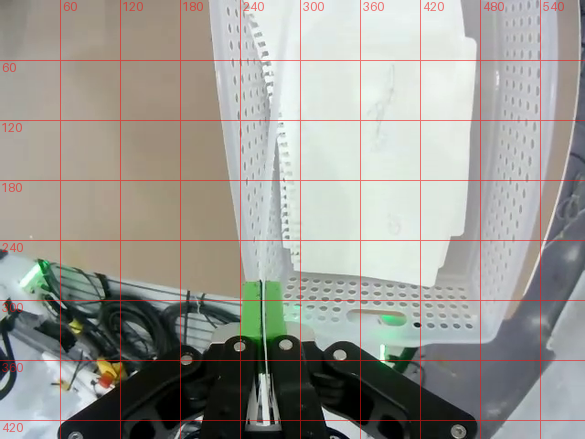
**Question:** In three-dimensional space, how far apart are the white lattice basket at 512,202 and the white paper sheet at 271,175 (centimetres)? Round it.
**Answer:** Around 20 centimeters, point to point.

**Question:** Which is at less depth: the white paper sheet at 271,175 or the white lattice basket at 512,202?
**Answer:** It looks like the white lattice basket is nearer.

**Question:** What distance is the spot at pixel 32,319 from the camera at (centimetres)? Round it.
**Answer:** Roughly 80 centimeters from the viewpoint.

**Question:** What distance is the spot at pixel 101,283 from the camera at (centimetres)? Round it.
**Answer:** It's roughly 65 centimeters from the lens.

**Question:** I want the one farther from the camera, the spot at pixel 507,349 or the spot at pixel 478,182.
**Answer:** That would be the spot at pixel 507,349.

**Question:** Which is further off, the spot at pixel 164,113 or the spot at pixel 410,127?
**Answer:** The more distant is the spot at pixel 164,113.

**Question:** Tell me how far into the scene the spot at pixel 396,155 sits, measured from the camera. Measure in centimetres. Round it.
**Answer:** About 26 centimeters.

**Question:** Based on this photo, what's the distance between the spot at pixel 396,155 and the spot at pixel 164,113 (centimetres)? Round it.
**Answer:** Close to 21 centimeters.

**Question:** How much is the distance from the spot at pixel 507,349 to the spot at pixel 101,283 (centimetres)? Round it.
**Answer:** Approximately 180 centimeters.

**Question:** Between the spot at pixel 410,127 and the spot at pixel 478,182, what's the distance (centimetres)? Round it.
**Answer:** approx 8 centimeters

